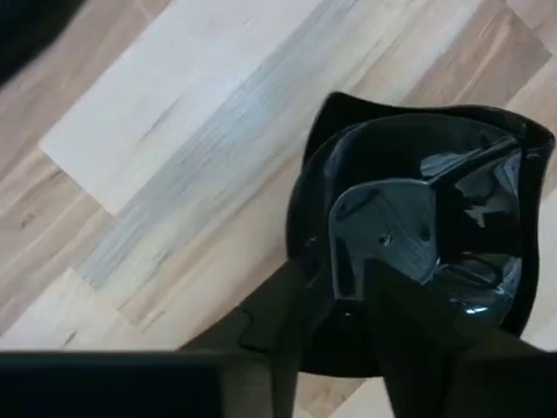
Operator: What left-right and up-down translation of the end effector aligns it with the shiny black plate at <421, 226>, leaving depth alone?
(A) right 0.026 m, up 0.013 m
(B) left 0.026 m, up 0.013 m
Robot: (A)
Operator: How much more must the gripper move forward for its fingers to be level with the shiny black plate at <421, 226>?
Robot: 0.009 m
